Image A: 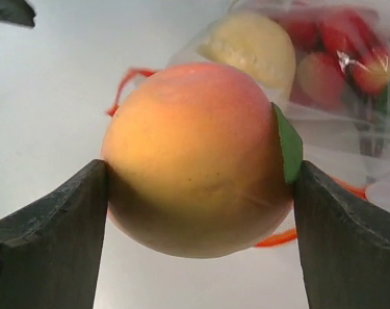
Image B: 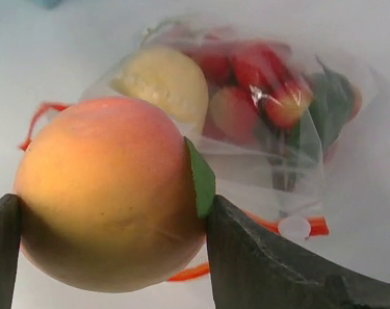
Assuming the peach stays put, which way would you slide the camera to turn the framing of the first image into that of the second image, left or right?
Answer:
right
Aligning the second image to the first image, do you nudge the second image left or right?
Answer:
right
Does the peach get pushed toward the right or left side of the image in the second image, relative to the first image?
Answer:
left
